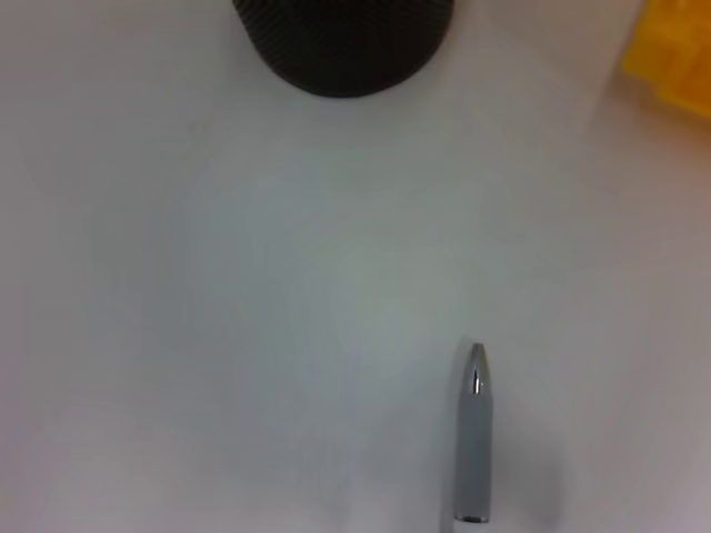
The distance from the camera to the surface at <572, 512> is 22 cm.
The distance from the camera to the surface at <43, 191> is 25 cm.
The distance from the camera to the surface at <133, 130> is 25 cm.
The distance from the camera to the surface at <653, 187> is 23 cm.
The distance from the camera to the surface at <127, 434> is 23 cm.
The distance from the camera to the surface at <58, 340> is 24 cm.
